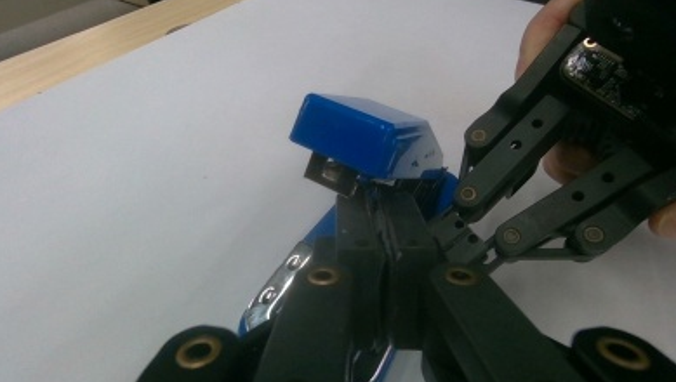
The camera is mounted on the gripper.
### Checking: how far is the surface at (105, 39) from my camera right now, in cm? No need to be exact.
About 34cm

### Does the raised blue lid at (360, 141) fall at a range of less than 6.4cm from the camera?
Nope

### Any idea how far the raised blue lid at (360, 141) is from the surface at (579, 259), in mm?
About 85mm

